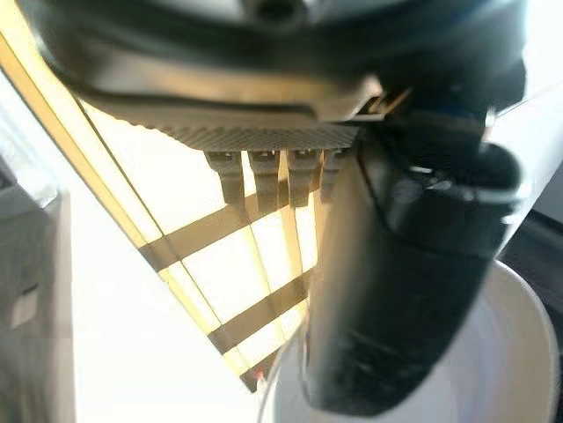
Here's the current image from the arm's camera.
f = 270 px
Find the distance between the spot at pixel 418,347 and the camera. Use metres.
Approximately 0.078 metres.
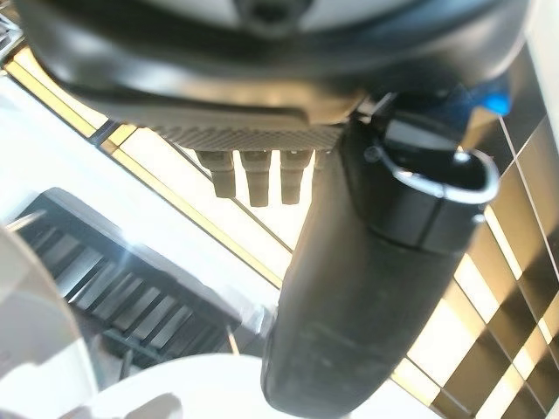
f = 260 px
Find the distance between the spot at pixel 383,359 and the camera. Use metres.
Approximately 0.073 metres.
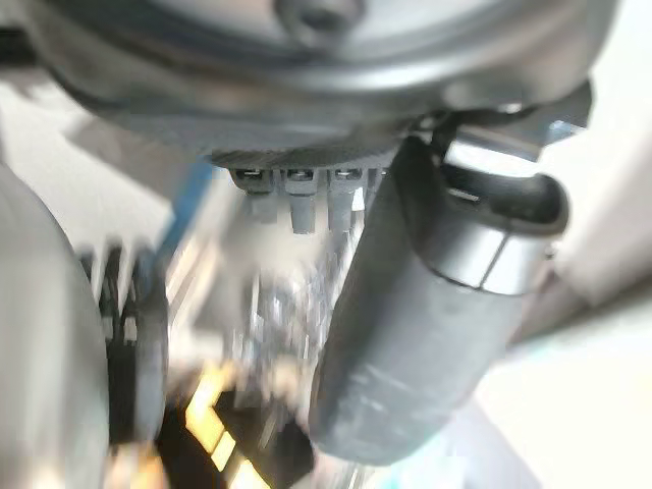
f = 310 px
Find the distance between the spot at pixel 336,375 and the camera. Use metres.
Approximately 0.080 metres.
